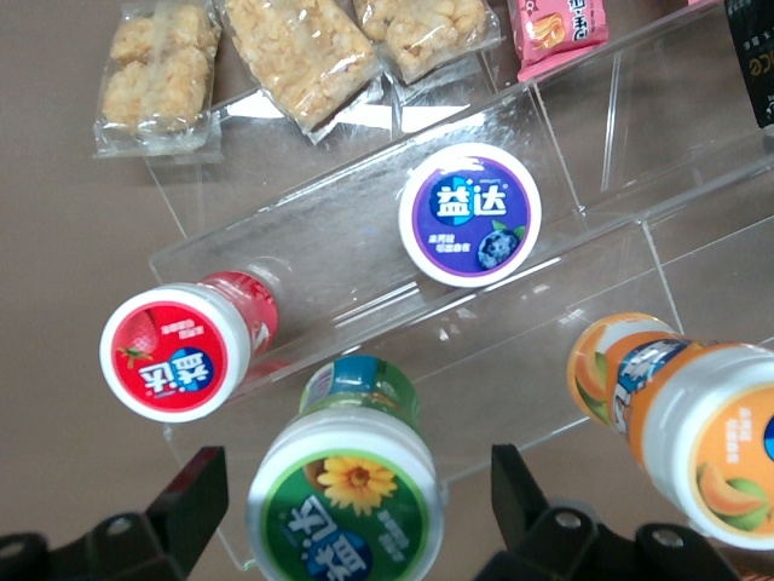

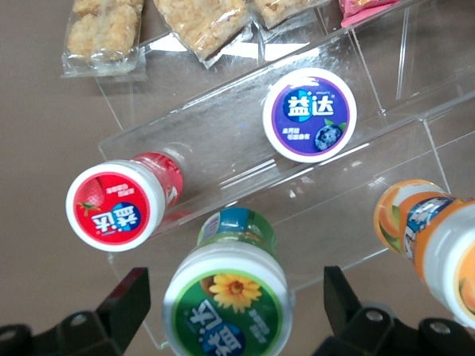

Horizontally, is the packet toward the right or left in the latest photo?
left
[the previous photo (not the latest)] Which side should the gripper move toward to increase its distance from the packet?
right
